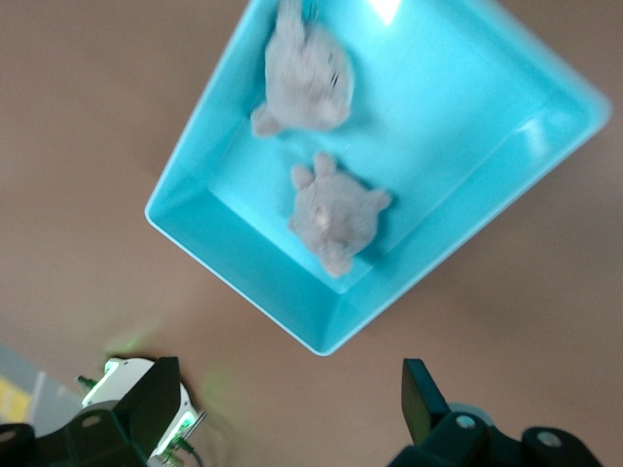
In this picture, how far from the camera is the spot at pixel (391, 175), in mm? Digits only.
403
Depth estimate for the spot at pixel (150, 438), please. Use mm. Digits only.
126
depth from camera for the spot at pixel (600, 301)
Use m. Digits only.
0.404
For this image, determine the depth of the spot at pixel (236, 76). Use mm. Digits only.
327
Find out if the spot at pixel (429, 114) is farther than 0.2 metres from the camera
Yes.
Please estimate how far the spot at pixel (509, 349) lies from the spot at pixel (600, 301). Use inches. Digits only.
4.4
